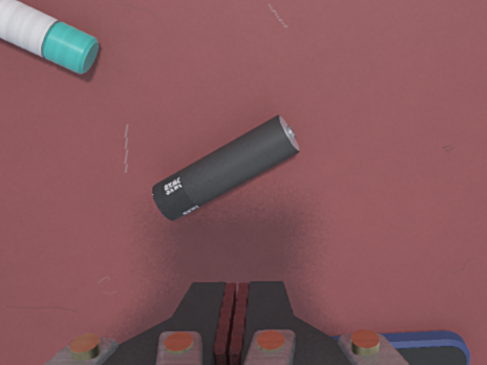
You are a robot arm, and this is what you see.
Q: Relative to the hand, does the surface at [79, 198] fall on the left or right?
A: It's left for the surface at [79, 198].
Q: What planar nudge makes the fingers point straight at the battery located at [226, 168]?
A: The move is 9 millimetres left and 11 millimetres up.
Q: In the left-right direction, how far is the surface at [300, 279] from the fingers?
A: 16 millimetres right to line up with the surface at [300, 279].
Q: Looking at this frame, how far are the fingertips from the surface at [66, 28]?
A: It's 102 millimetres.
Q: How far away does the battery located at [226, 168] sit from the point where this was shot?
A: 157 millimetres or so.
